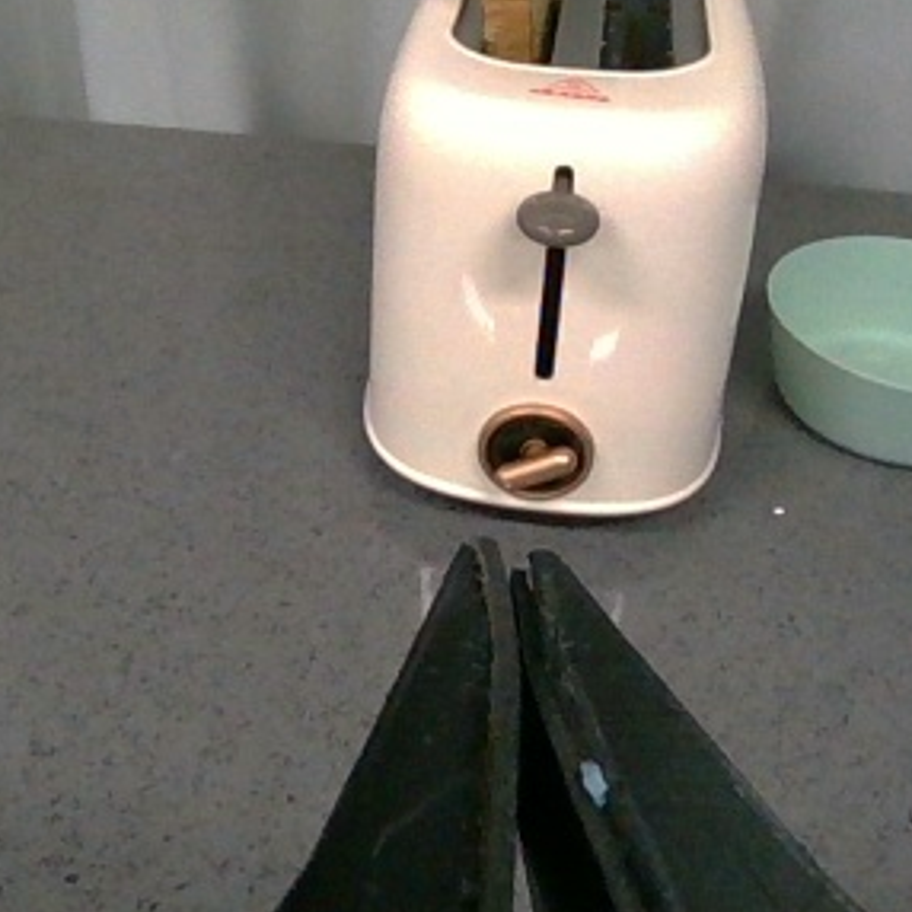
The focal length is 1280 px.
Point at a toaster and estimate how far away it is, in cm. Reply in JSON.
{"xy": [566, 196], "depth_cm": 37.2}
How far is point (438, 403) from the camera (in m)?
0.438
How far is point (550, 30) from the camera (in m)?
0.478
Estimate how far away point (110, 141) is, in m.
0.757
